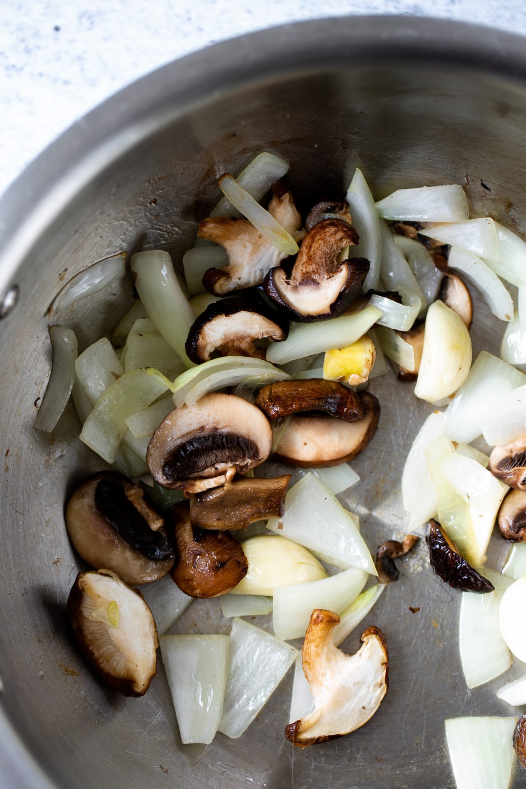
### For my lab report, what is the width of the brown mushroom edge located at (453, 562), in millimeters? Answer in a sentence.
The width across the brown mushroom edge located at (453, 562) works out to 10 mm.

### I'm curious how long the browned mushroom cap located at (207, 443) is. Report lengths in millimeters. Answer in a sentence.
At full length, the browned mushroom cap located at (207, 443) measures close to 41 mm.

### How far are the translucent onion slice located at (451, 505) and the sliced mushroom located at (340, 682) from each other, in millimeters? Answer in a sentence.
Between the translucent onion slice located at (451, 505) and the sliced mushroom located at (340, 682), the distance is 71 mm.

